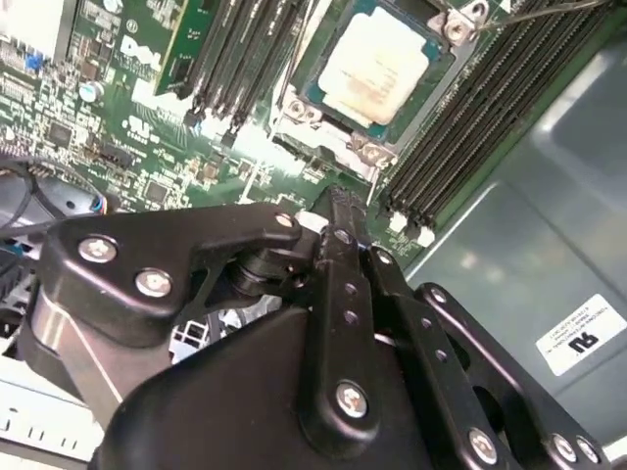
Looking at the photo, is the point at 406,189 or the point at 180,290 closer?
the point at 180,290

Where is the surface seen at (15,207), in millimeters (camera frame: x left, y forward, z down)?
(181, 235, -16)

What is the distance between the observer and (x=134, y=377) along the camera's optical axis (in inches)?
2.49

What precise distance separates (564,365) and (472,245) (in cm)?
8.6

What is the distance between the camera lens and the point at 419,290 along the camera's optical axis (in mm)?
120

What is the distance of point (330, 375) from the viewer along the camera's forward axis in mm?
64

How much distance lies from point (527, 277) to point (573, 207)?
0.117ft

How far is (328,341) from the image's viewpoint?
7.2 centimetres

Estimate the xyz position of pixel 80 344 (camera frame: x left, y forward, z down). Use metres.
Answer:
(0.039, 0.064, 0.019)

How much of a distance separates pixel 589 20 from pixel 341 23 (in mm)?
115

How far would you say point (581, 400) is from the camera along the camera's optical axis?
126 millimetres

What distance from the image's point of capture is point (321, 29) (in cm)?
18.2

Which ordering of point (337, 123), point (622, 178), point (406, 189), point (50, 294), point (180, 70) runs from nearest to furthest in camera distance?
point (50, 294)
point (622, 178)
point (180, 70)
point (337, 123)
point (406, 189)

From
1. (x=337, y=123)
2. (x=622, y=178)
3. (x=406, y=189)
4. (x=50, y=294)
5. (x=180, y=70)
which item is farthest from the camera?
(x=406, y=189)

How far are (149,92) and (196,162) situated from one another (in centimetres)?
4.3

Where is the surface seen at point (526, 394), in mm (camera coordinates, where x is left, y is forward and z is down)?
(-51, 91, 38)

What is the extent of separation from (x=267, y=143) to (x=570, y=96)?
0.159 meters

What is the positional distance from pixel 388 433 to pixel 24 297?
247mm

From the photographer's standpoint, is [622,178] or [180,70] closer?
[622,178]

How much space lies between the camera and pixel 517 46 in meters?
0.185

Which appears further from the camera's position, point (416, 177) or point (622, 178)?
point (416, 177)

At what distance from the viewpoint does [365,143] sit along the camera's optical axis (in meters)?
0.209

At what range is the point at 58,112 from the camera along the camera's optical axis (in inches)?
8.15
